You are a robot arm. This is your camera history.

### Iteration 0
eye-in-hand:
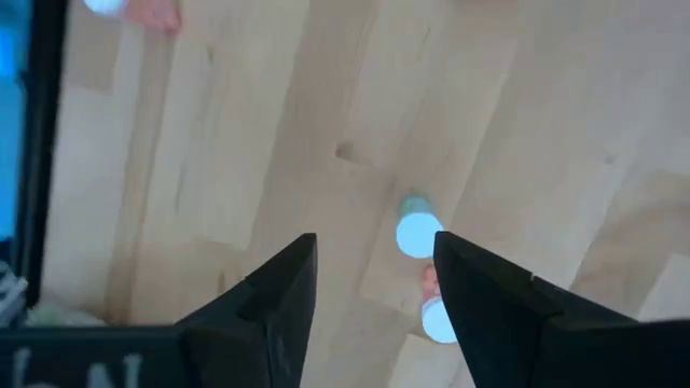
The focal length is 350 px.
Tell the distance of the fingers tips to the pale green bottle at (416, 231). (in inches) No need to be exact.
4 in


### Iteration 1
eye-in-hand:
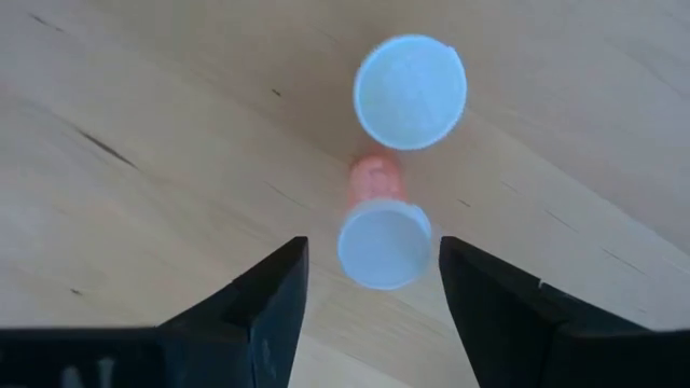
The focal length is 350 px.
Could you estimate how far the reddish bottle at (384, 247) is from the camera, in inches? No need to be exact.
3 in


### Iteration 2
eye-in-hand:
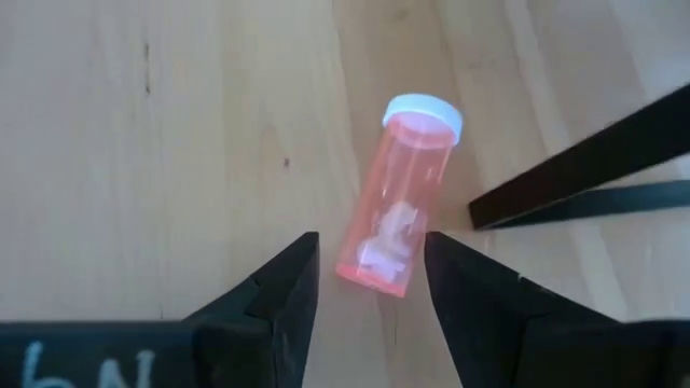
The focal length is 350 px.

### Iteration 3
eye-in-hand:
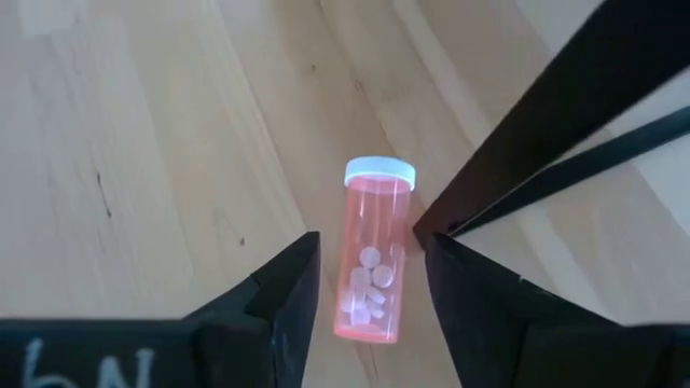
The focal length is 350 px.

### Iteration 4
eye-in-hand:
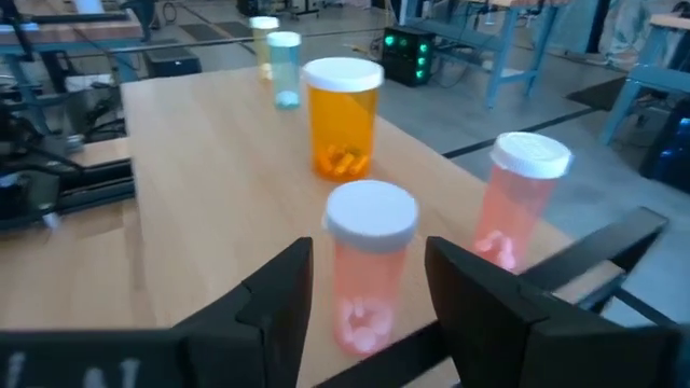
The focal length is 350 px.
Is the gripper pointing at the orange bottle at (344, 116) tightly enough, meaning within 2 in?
Yes


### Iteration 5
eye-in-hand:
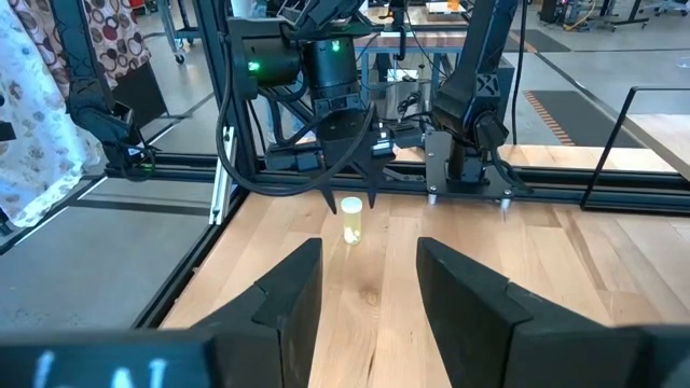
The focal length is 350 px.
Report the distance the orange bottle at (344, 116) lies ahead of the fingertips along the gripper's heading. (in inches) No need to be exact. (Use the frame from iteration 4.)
4 in

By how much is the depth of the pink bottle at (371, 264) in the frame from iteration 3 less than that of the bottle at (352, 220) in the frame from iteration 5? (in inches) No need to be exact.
13 in

